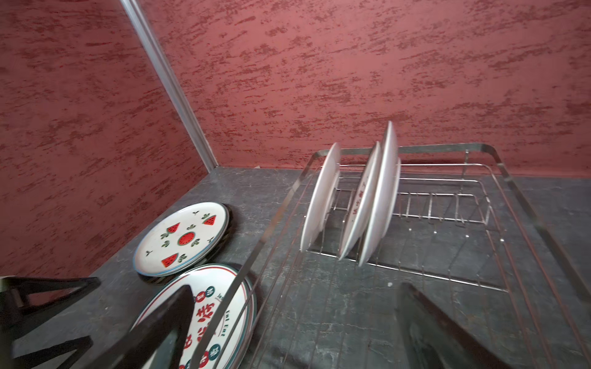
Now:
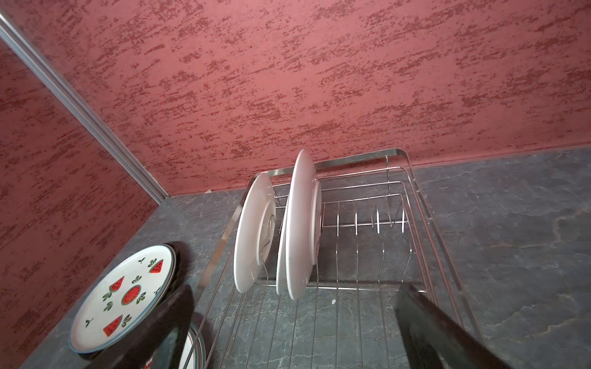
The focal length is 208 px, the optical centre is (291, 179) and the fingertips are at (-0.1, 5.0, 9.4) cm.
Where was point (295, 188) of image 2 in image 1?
[387, 159]
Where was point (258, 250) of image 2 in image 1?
[323, 219]
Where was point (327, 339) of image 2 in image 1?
[383, 317]
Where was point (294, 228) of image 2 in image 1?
[382, 197]
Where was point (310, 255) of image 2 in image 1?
[383, 231]
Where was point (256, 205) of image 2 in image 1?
[330, 175]
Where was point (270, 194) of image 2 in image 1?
[338, 170]
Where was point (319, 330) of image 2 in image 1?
[373, 307]
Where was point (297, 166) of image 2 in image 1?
[389, 139]
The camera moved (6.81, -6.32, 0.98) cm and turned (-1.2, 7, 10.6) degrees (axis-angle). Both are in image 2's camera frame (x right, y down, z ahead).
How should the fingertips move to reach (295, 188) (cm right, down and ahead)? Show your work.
Same point in image 1: (387, 159)
Lens distortion: small
Corrected for the turn = (387, 159) rotated by (1.2, -7, -10.6) degrees = (353, 141)
Shift in x = 353 - 295 = 58 px
Pixels from centre = 353 - 291 = 62 px
Depth = (focal length * move right - pixels from centre * move ahead) / shift = (208 * 6.81 - 62 * 0.98) / 58 = (1416.48 - 60.76) / 58 = 1355.72 / 58 = 23.4 cm
Right of the camera = (x - centre x) * depth / focal length = (295 - 291) * 23.4 / 208 = 0.4 cm
Down from the camera = (y - centre y) * depth / focal length = (188 - 179) * 23.4 / 208 = 1.0 cm
Offset = (right, down, depth) - fingertips = (0.4, 1.0, 23.4) - (-0.1, 5.0, 9.4) = (0.5, -4.0, 14.0) cm
If I closed now, would that point be between the fingertips? no
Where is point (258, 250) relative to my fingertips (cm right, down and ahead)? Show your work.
Same point in image 1: (323, 219)
Lens distortion: small
Corrected for the turn = (323, 219) rotated by (1.2, -7, -10.6) degrees = (304, 210)
Shift in x = 304 - 258 = 46 px
Pixels from centre = 304 - 291 = 13 px
Depth = (focal length * move right - pixels from centre * move ahead) / shift = (208 * 6.81 - 13 * 0.98) / 46 = (1416.48 - 12.74) / 46 = 1403.74 / 46 = 30.5 cm
Right of the camera ≈ -5.0 cm
Down from the camera ≈ 9.8 cm
Offset = (right, down, depth) - fingertips = (-5.0, 9.8, 30.5) - (-0.1, 5.0, 9.4) = (-4.9, 4.8, 21.1) cm
If I closed now, would that point be between the fingertips? no
